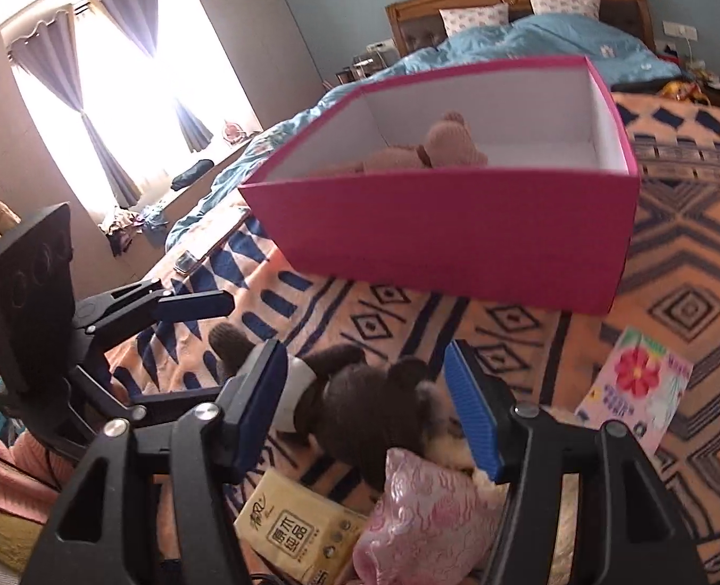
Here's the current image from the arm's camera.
Which is nearer in depth, the pink satin pouch at (420, 521) or the blue duvet at (537, 42)?
the pink satin pouch
Judging from the image, how far is the pink satin pouch at (420, 521) from point (524, 294)?
15.1 cm
What's the depth to the box at (457, 236)?
18.4 cm
Where along the depth axis is the tissue pack at (297, 532), counting from the camera?
13.5 cm
Q: distance between the blue duvet at (537, 42) and the box at (457, 236)?
154.3 cm
camera to point (276, 11) distance pls
194.8 cm
